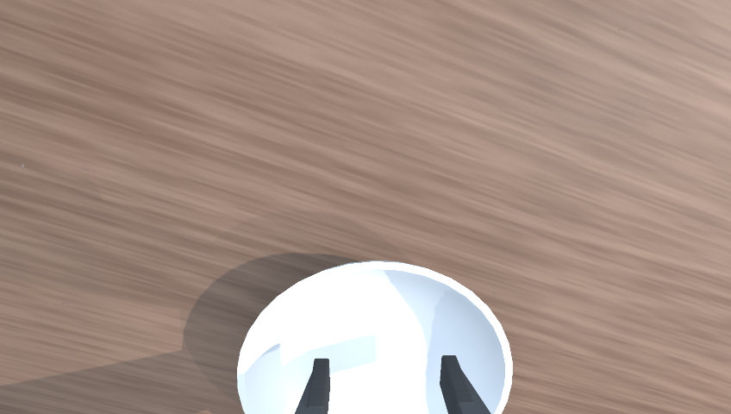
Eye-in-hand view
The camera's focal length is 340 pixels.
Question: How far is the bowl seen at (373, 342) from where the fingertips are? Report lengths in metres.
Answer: 0.024 m.

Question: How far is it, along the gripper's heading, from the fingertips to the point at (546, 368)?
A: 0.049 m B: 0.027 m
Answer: B

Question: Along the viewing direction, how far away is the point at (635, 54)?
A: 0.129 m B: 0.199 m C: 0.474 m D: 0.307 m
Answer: A

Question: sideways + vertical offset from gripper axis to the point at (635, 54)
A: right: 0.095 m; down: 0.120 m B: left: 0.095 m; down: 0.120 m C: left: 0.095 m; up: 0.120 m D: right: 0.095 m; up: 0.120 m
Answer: D

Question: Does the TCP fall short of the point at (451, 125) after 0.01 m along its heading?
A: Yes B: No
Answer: A

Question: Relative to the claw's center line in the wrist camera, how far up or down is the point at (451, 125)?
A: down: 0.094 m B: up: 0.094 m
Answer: B

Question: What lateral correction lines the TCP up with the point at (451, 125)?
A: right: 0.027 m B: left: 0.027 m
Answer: A

